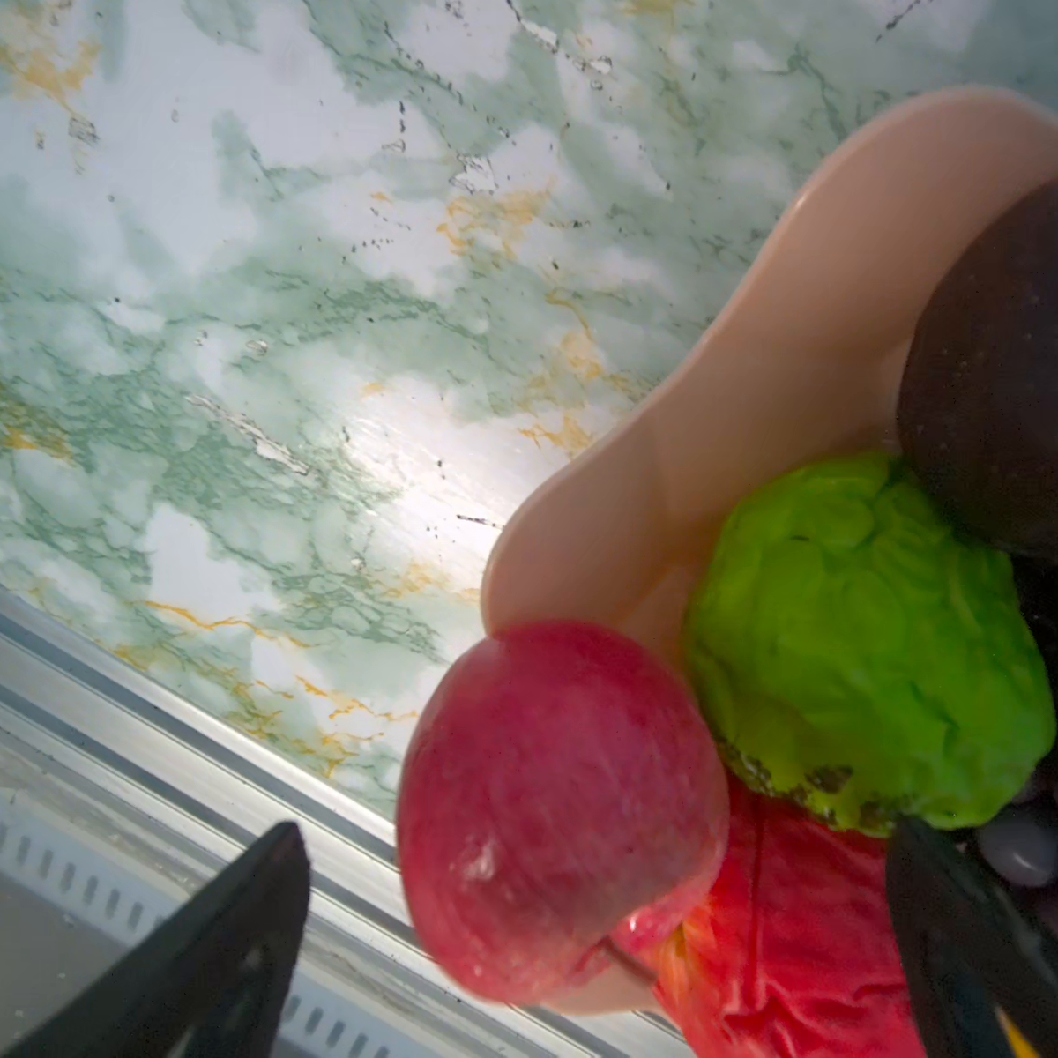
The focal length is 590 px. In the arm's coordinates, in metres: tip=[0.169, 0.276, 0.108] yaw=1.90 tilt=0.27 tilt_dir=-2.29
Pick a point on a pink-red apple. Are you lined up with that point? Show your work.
Pink-red apple: at (552, 805)
Spot straight below the gripper: (587, 850)
Gap right in the image ~ -0.004 m
Gap up in the image ~ 0.012 m
Image right, in the arm's axes = (cos(yaw), sin(yaw)) = (cos(1.90), sin(1.90)) = (-0.323, 0.946)
Image up, in the arm's axes = (-sin(yaw), cos(yaw)) = (-0.946, -0.323)
Move = gap right * image right + gap up * image up = -0.004 * (-0.323, 0.946) + 0.012 * (-0.946, -0.323) = (-0.010, -0.008) m
Target = tip + move = (0.169, 0.276) + (-0.010, -0.008) = (0.159, 0.268) m
Length of the move = sqrt((-0.010)**2 + (-0.008)**2) = 0.013 m
Lined up (within 0.02 m)? 0.013 < 0.02, so yes
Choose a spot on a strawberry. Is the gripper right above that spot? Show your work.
Strawberry: at (790, 935)
Spot straight below the gripper: (587, 850)
Gap right in the image ~ 0.036 m
Gap up in the image ~ -0.027 m
Image right, in the arm's axes = (cos(yaw), sin(yaw)) = (cos(1.90), sin(1.90)) = (-0.323, 0.946)
Image up, in the arm's axes = (-sin(yaw), cos(yaw)) = (-0.946, -0.323)
Move = gap right * image right + gap up * image up = 0.036 * (-0.323, 0.946) + (-0.027) * (-0.946, -0.323) = (0.014, 0.043) m
Target = tip + move = (0.169, 0.276) + (0.014, 0.043) = (0.183, 0.319) m
Length of the move = sqrt(0.014**2 + 0.043**2) = 0.045 m
Lined up (within 0.02 m)? 0.045 >= 0.02, so no
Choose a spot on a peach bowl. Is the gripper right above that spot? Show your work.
Peach bowl: at (755, 367)
Spot straight below the gripper: (587, 850)
Gap right in the image ~ 0.028 m
Gap up in the image ~ 0.071 m
Image right, in the arm's axes = (cos(yaw), sin(yaw)) = (cos(1.90), sin(1.90)) = (-0.323, 0.946)
Image up, in the arm's axes = (-sin(yaw), cos(yaw)) = (-0.946, -0.323)
Move = gap right * image right + gap up * image up = 0.028 * (-0.323, 0.946) + 0.071 * (-0.946, -0.323) = (-0.076, 0.004) m
Target = tip + move = (0.169, 0.276) + (-0.076, 0.004) = (0.093, 0.280) m
Length of the move = sqrt((-0.076)**2 + 0.004**2) = 0.076 m
Lined up (within 0.02 m)? 0.076 >= 0.02, so no
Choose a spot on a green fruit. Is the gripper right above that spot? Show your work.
Green fruit: at (865, 642)
Spot straight below the gripper: (587, 850)
Gap right in the image ~ 0.044 m
Gap up in the image ~ 0.028 m
Image right, in the arm's axes = (cos(yaw), sin(yaw)) = (cos(1.90), sin(1.90)) = (-0.323, 0.946)
Image up, in the arm's axes = (-sin(yaw), cos(yaw)) = (-0.946, -0.323)
Move = gap right * image right + gap up * image up = 0.044 * (-0.323, 0.946) + 0.028 * (-0.946, -0.323) = (-0.041, 0.033) m
Target = tip + move = (0.169, 0.276) + (-0.041, 0.033) = (0.128, 0.309) m
Length of the move = sqrt((-0.041)**2 + 0.033**2) = 0.053 m
Lined up (within 0.02 m)? 0.053 >= 0.02, so no
